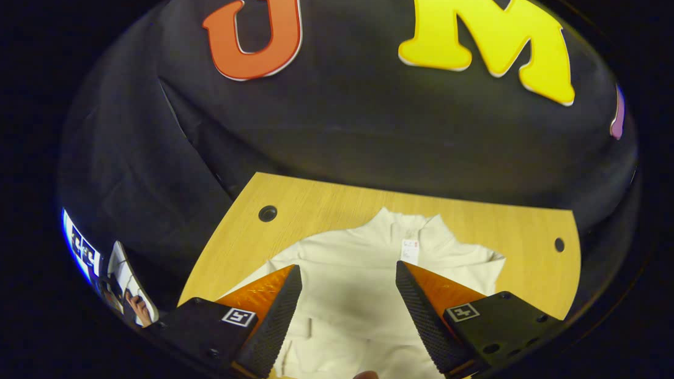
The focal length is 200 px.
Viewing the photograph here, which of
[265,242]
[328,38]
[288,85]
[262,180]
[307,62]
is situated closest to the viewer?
[328,38]

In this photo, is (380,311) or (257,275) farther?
(257,275)

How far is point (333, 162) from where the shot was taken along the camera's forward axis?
529 millimetres

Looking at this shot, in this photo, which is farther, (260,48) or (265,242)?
(265,242)

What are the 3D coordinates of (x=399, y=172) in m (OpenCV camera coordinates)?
(0.164, -0.049, 0.491)

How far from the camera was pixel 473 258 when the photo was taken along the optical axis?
0.30 meters

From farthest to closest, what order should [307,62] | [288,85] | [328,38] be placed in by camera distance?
1. [288,85]
2. [307,62]
3. [328,38]

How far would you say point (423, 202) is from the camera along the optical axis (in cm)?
45.9

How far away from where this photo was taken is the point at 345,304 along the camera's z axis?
29.7 cm

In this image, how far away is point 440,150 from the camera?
397mm

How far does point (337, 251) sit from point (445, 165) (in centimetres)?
34.5

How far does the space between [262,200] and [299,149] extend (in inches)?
7.83

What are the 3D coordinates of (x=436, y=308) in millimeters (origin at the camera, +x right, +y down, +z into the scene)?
(51, 72, 74)

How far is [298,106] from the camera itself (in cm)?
40.4

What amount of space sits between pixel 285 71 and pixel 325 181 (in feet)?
1.25

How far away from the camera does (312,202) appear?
510mm

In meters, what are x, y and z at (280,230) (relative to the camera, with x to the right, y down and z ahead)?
(-0.140, 0.116, 0.460)

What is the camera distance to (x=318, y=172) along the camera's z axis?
0.58 metres

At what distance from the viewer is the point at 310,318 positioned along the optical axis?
0.28m

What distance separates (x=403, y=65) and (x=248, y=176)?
0.68 metres

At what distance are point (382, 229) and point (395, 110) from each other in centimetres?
28.7

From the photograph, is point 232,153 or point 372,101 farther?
point 232,153

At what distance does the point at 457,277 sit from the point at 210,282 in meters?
0.57
